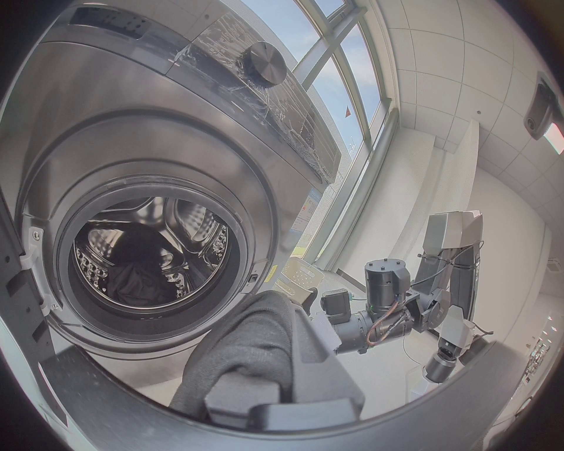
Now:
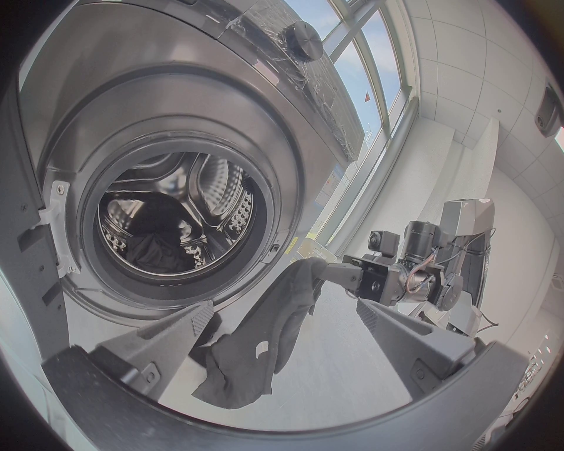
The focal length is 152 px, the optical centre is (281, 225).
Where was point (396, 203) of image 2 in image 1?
[382, 214]
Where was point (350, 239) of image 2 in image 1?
[339, 253]
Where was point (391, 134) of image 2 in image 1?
[373, 146]
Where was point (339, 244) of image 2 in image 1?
[328, 258]
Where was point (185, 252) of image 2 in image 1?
[166, 280]
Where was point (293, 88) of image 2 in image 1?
[254, 118]
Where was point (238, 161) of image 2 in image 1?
[202, 201]
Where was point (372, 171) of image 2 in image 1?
[356, 184]
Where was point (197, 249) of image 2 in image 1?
[179, 277]
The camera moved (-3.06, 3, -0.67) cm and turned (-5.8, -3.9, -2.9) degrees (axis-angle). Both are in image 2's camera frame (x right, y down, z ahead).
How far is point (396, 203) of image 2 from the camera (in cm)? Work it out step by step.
In image 1: (382, 214)
Lens distortion: too large to triangulate
Estimated depth ≈ 180.4 cm
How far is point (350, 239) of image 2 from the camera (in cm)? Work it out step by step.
In image 1: (339, 253)
Lens distortion: small
Without the rotation = (339, 253) rotated by (5.8, 3.9, 2.9) degrees = (349, 241)
Shift in y = 241 - 239 = 2 px, too small to triangulate
Estimated depth ≈ 207.4 cm
